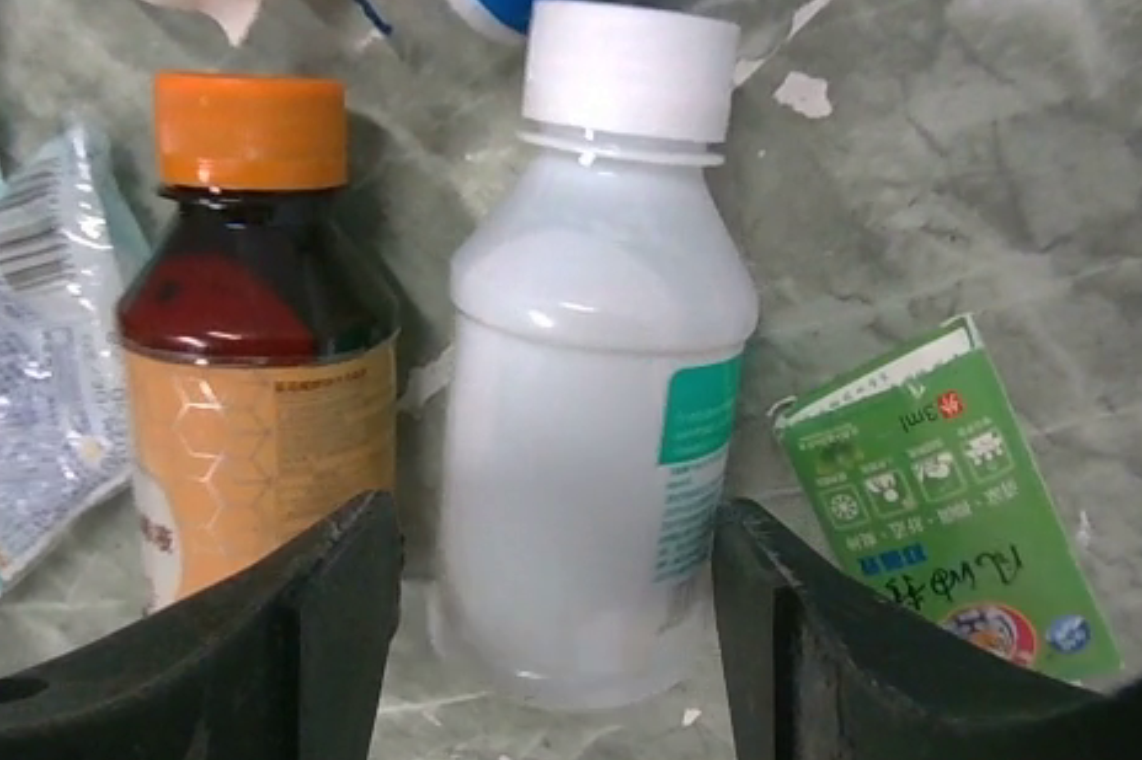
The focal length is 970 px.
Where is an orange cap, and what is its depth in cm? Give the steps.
Pixel: (232, 131)
Endpoints: (156, 128), (345, 136)
Apparent size = √((345 - 156)² + (136 - 128)²) = 189 px
Physical size ≈ 2.7 cm
Depth = focal length · physical size / apparent size = 970 · 2.7 / 189 = 13.9 cm
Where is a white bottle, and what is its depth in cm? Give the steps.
Pixel: (604, 291)
Endpoints: (579, 706), (623, 9)
Apparent size = √((623 - 579)² + (706 - 9)²) = 698 px
Physical size ≈ 9.7 cm
Depth = focal length · physical size / apparent size = 970 · 9.7 / 698 = 13.5 cm
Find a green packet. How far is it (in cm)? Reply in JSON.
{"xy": [909, 453], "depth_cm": 14.4}
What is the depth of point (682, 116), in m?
0.126
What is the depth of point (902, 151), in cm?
15.1
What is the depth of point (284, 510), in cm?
15.0
